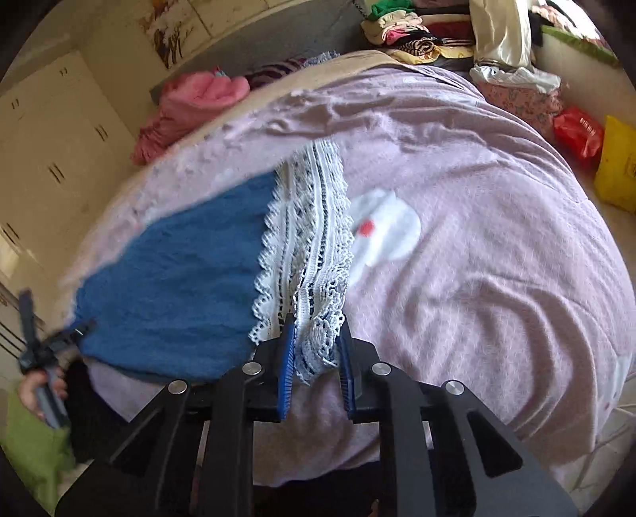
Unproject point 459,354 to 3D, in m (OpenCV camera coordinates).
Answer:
(0.074, 0.048, 0.103)

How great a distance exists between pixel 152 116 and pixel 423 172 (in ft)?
6.232

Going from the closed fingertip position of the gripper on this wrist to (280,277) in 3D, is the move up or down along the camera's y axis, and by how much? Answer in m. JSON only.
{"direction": "up", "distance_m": 0.026}

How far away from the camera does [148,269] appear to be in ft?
0.815

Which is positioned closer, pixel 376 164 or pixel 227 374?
pixel 227 374

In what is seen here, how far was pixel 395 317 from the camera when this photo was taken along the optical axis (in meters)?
0.128

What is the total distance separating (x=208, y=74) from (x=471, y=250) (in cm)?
183.1

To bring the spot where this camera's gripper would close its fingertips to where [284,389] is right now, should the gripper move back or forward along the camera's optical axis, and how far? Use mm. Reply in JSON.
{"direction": "back", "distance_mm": 59}

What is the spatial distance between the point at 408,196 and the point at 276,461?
0.690 ft

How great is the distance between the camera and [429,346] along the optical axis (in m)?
0.111

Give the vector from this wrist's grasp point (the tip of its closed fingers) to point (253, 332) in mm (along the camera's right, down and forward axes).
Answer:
(-40, 8, 15)

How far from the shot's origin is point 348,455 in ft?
0.335

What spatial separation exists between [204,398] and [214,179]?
384 millimetres

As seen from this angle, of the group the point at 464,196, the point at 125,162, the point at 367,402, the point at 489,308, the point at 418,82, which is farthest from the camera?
the point at 125,162

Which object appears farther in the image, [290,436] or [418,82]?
[418,82]

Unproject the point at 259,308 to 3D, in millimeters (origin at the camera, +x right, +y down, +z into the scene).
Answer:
(-37, 31, 155)

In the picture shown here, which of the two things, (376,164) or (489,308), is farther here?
(376,164)

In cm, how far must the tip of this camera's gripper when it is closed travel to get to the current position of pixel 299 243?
6.5

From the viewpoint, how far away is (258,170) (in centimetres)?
32.4

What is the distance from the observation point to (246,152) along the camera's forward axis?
1.302ft

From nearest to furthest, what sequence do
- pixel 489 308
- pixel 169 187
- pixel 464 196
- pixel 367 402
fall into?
pixel 367 402
pixel 489 308
pixel 464 196
pixel 169 187

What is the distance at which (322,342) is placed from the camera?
0.111 metres

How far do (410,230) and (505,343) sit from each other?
98 millimetres

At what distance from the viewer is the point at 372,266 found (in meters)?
0.154

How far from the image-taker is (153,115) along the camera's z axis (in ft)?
4.023

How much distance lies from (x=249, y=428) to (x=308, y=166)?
7.77 inches

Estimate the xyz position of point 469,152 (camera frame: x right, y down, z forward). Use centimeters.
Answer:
(15.2, -10.7, 19.0)
